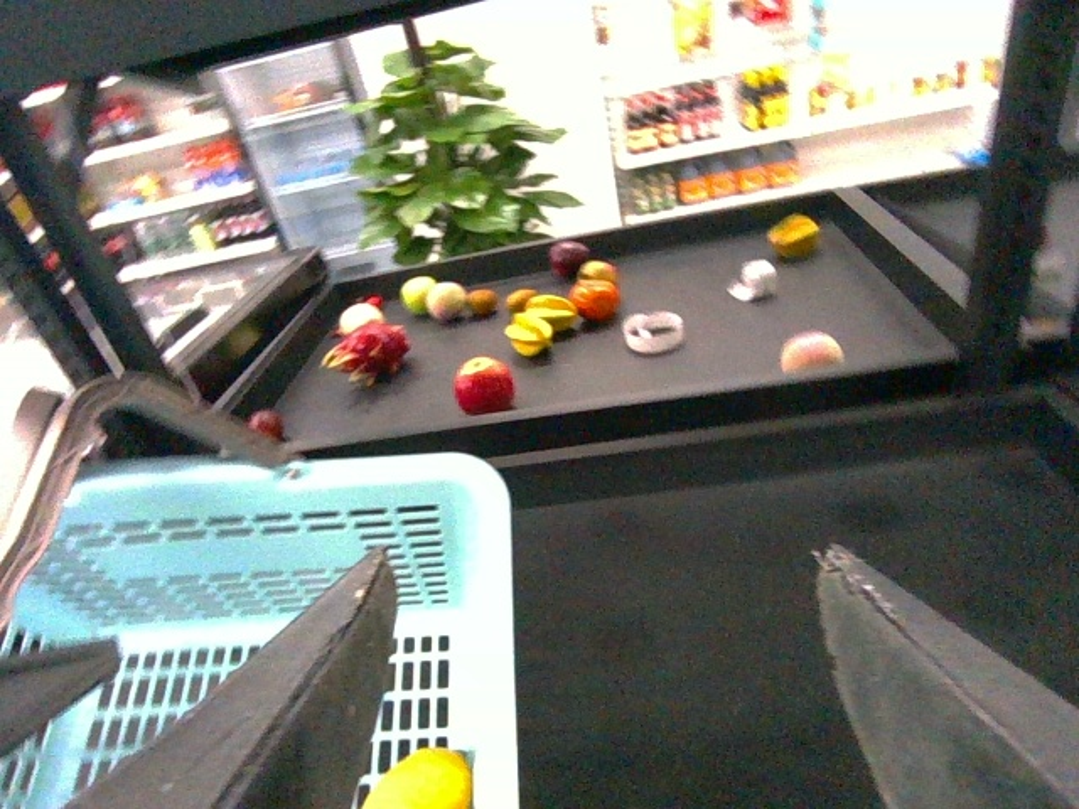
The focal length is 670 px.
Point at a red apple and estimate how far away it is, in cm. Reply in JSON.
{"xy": [484, 385], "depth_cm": 100.9}
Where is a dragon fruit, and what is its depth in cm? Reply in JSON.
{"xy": [366, 351], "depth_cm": 115.9}
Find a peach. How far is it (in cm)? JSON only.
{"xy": [811, 351], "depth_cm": 92.8}
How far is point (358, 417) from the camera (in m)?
1.117
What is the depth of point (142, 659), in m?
0.490
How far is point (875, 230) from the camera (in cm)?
119.7
